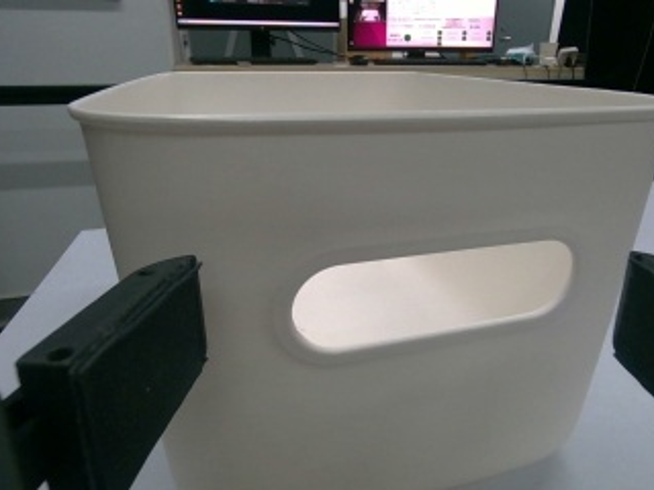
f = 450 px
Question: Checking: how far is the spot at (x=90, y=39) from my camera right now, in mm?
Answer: 1190 millimeters.

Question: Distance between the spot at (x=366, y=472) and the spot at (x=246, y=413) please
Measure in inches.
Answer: 2.0 inches.

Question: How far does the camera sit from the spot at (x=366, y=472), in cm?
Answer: 14.7 centimeters.

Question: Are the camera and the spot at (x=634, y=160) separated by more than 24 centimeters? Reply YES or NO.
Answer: NO.

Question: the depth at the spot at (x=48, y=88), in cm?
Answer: 109.8 centimeters.

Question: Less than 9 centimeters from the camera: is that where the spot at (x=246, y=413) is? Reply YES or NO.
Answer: NO.

